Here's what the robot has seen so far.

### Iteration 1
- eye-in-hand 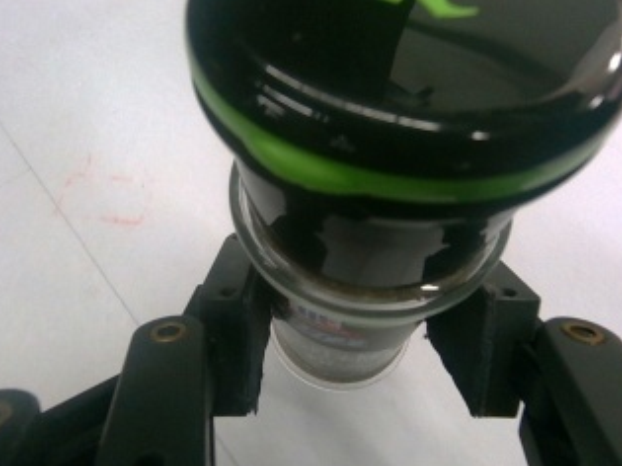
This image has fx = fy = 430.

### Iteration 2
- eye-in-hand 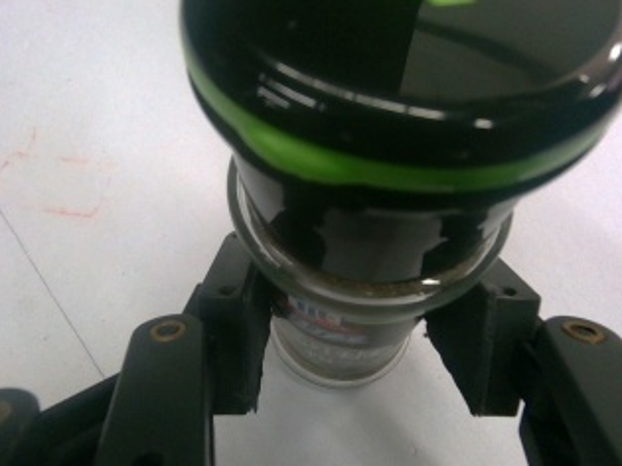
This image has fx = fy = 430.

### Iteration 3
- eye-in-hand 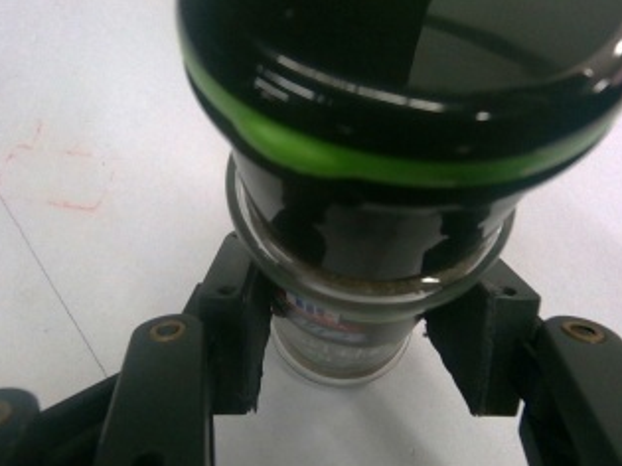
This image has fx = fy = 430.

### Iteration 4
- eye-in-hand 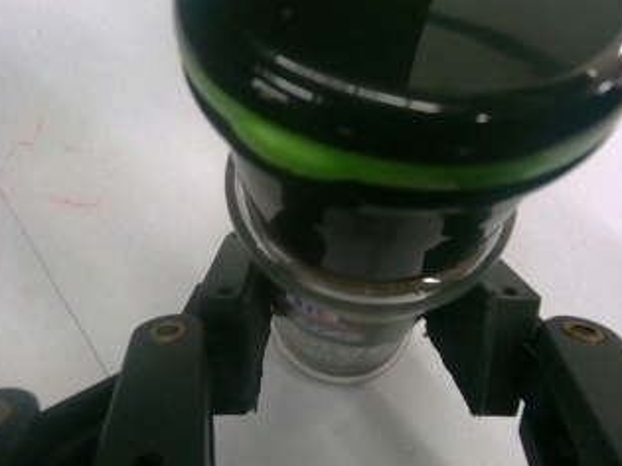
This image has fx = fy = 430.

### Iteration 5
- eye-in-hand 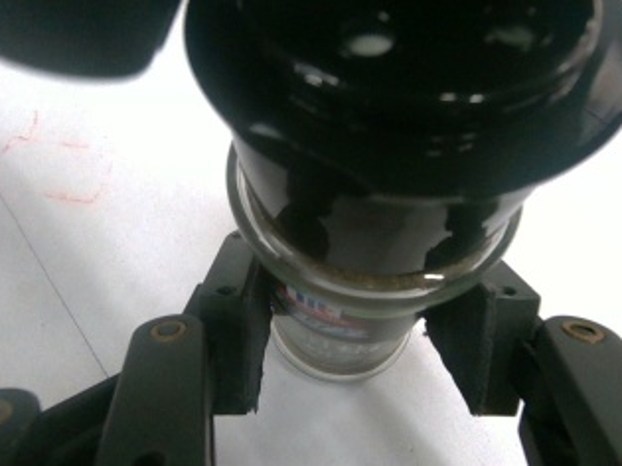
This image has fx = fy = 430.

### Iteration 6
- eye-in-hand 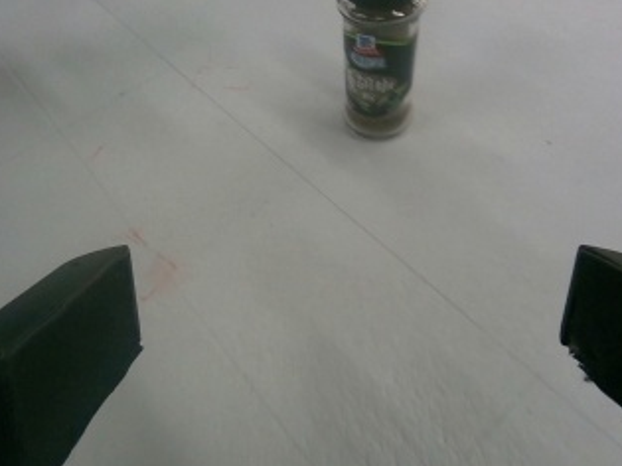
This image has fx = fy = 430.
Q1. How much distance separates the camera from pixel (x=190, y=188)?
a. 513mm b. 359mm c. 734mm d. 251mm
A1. d.

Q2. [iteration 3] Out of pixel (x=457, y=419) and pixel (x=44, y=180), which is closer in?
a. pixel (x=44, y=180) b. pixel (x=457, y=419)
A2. b.

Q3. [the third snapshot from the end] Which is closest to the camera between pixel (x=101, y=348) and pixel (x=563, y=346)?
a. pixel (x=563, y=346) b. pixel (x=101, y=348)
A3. a.

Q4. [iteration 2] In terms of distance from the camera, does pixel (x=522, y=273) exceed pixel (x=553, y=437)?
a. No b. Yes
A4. b.

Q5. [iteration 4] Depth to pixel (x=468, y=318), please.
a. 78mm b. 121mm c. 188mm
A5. a.

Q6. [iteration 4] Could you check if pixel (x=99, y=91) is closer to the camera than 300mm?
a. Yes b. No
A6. a.

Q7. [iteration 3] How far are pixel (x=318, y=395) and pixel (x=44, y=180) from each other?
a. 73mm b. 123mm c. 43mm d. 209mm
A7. b.

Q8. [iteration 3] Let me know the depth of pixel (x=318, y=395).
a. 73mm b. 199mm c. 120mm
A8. c.

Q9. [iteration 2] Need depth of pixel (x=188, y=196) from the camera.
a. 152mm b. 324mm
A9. a.

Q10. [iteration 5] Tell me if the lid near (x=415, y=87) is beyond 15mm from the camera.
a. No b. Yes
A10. b.

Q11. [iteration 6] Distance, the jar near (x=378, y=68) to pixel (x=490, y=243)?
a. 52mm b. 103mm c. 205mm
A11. b.

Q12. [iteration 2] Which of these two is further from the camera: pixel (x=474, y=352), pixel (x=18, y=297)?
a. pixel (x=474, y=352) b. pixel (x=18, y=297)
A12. b.

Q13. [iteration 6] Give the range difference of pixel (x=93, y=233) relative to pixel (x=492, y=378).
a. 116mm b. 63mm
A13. b.

